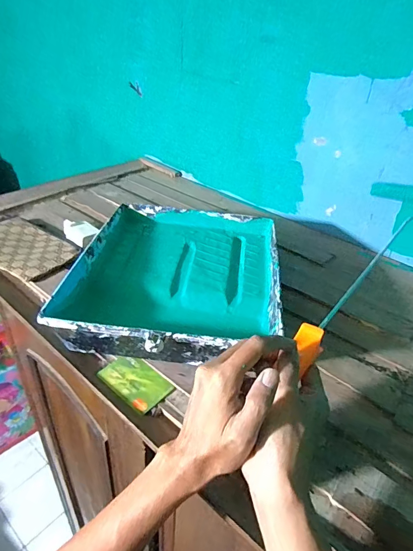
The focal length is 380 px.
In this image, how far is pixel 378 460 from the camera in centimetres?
39.4

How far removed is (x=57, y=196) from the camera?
885 mm

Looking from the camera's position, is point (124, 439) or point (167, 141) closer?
point (124, 439)

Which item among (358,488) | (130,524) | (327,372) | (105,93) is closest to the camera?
(130,524)

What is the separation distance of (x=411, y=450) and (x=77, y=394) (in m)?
0.534

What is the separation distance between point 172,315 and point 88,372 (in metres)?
0.136

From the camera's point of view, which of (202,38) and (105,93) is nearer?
(202,38)

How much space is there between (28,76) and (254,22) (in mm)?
1067

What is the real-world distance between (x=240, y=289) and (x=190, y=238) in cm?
15.3

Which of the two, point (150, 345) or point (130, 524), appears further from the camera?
point (150, 345)

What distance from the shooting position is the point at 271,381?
286mm

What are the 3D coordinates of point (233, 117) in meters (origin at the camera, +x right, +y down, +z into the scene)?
(0.062, -0.367, 0.883)

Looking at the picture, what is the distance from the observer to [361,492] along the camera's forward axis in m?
0.363

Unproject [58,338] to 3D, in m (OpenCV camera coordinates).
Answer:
(-0.187, 0.080, 0.481)

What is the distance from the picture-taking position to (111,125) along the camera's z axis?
47.39 inches

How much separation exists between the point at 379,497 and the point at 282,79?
28.34 inches

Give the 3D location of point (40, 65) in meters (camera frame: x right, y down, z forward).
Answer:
(-0.593, -0.751, 1.356)

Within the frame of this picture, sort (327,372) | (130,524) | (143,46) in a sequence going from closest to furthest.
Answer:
(130,524)
(327,372)
(143,46)

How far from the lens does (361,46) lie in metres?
0.647

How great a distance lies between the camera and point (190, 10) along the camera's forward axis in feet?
2.734

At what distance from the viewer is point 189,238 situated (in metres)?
0.680

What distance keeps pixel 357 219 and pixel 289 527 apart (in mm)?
632

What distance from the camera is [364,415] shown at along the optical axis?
43.7cm
